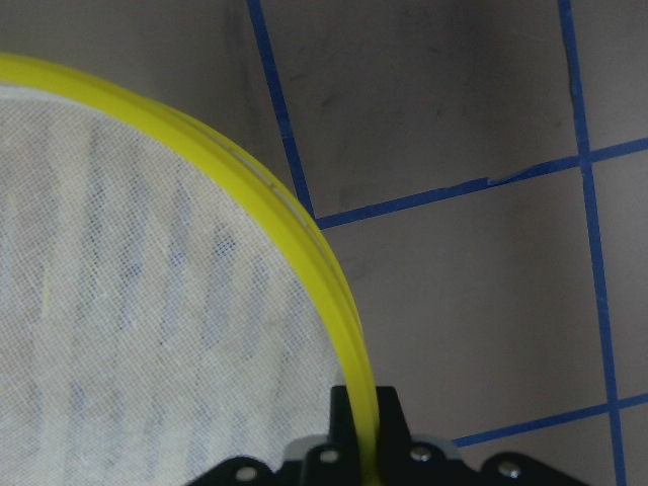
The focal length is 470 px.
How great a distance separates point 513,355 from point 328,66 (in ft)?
0.992

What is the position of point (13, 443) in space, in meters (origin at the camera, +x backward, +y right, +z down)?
(-0.163, -0.111, 0.072)

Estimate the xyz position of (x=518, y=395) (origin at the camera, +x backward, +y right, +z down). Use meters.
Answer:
(-0.436, 0.176, 0.145)

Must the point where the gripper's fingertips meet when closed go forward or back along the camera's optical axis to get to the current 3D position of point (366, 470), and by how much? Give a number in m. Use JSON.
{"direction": "back", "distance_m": 0.030}

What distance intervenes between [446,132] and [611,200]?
0.514ft

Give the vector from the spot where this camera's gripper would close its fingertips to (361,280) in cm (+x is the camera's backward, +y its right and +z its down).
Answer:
(-24.8, 1.7, -2.4)

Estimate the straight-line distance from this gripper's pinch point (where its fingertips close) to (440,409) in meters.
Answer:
0.309

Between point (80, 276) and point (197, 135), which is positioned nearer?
point (197, 135)

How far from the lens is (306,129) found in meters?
0.380

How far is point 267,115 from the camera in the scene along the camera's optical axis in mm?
377

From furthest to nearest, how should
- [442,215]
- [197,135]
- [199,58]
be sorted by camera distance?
[442,215] → [199,58] → [197,135]

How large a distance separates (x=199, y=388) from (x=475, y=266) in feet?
1.002

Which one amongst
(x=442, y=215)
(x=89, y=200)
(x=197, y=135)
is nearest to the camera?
(x=197, y=135)

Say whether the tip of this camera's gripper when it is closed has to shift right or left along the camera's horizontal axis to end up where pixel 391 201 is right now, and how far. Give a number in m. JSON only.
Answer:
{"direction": "right", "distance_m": 0.041}

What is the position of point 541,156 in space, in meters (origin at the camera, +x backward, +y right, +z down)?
(-0.390, 0.176, -0.070)

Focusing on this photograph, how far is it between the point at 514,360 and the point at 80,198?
39.5cm

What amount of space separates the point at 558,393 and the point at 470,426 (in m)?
0.088

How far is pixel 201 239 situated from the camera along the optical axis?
146 millimetres

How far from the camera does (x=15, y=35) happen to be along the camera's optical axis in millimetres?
359

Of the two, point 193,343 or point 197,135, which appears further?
point 193,343

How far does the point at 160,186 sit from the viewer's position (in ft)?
0.470

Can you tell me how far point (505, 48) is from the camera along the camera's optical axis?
0.371 meters

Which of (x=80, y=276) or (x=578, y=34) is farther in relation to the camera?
(x=578, y=34)

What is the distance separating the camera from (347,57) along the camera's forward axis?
0.369 meters

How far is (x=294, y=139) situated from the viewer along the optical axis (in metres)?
0.381

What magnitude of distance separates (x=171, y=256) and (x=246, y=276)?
0.083 ft

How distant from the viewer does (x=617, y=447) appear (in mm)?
452
